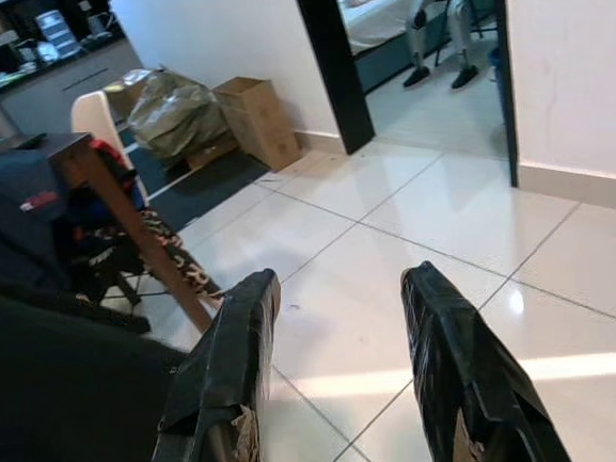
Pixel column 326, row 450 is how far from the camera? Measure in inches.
35.3
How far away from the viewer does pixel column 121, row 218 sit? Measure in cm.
90.3
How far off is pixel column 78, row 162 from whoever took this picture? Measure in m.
0.835
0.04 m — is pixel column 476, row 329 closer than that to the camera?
no
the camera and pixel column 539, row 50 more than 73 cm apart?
yes
